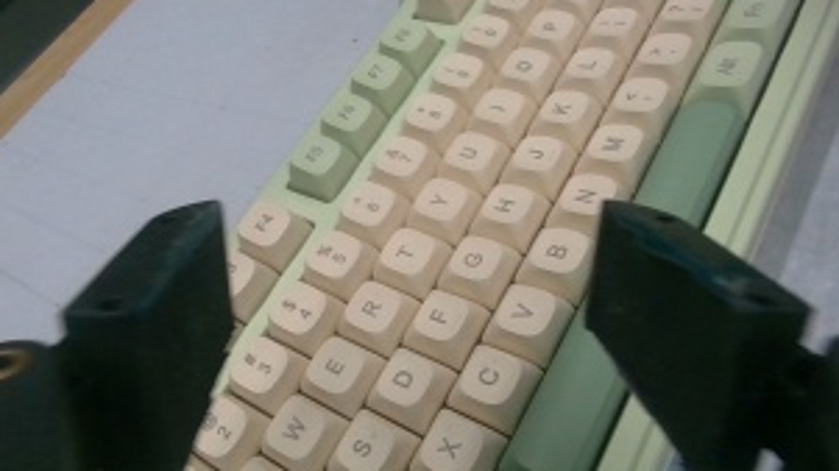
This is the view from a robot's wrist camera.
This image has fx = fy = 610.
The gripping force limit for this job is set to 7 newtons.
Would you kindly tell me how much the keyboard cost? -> I'm sorry, but I can't tell the keyboard's price from a photo.
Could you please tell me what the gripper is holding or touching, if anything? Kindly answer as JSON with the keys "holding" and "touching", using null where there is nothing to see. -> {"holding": null, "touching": null}
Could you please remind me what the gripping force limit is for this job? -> The gripping force limit for this job is 7 newtons.
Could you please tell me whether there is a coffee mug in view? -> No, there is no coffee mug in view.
